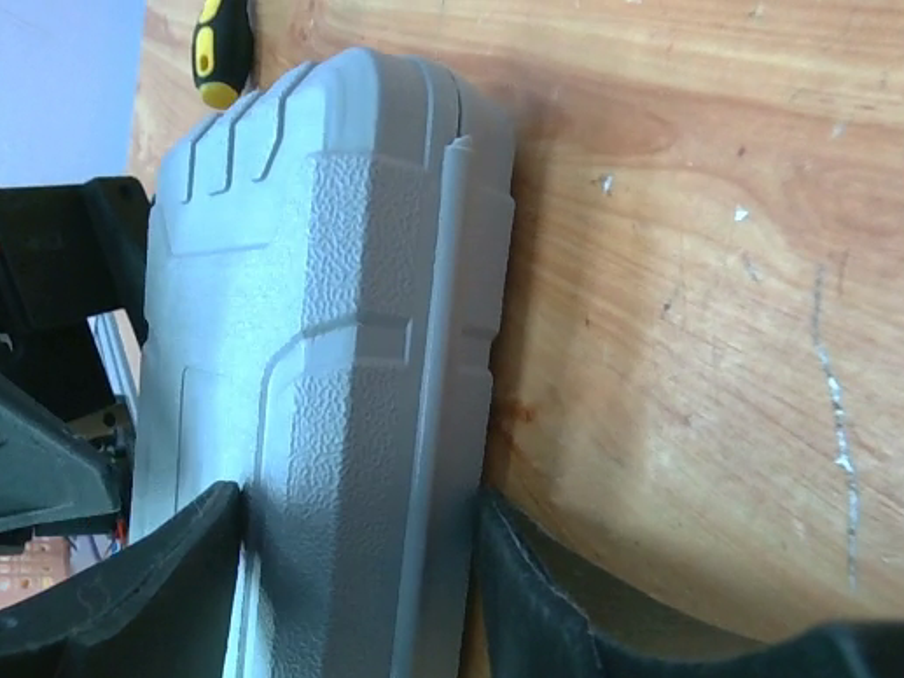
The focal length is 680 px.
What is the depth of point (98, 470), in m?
0.168
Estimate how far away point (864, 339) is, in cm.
8.8
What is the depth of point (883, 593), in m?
0.085
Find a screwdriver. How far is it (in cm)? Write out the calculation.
Position in the image: (221, 34)
Edges: (193, 54), (252, 54)
Size in pixels = 252 - 193 = 59 px
Actual size ≈ 2.6 cm
Distance = focal length · actual size / size in pixels = 680 · 2.6 / 59 = 30.0 cm
